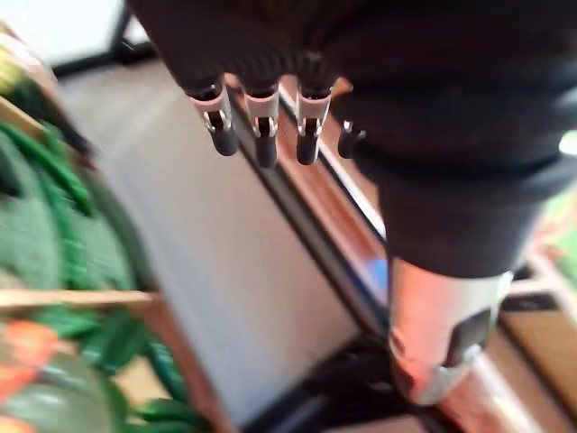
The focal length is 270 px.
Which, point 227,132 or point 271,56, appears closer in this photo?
point 271,56

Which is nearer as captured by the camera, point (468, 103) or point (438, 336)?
point (468, 103)

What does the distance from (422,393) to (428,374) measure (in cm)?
2.5

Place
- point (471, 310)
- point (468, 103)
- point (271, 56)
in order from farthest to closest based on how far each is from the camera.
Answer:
1. point (471, 310)
2. point (271, 56)
3. point (468, 103)

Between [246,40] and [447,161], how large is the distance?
54mm

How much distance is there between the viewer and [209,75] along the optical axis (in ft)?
0.27

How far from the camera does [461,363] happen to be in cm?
14.0

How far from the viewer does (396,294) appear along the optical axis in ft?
0.35

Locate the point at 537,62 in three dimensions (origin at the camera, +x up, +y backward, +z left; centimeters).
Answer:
(2.6, -4.3, -3.9)

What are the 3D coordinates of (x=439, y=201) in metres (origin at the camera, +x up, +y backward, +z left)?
(0.005, -0.062, -0.033)

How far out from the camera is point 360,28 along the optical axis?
52 millimetres

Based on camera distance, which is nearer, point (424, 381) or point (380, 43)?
point (380, 43)

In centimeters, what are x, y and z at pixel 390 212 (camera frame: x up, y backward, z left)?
(0.3, -7.5, -2.6)

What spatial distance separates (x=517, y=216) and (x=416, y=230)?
21mm

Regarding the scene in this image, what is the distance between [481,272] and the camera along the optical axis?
0.08 metres

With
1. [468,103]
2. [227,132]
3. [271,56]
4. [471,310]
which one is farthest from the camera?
[227,132]

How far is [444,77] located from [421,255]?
4.8 centimetres

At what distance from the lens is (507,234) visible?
0.212 feet

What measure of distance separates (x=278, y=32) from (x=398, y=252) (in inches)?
2.70

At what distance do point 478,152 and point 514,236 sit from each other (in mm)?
26

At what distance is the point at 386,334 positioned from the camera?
15.07 inches

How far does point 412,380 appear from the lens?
0.16 metres

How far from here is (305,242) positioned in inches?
16.76
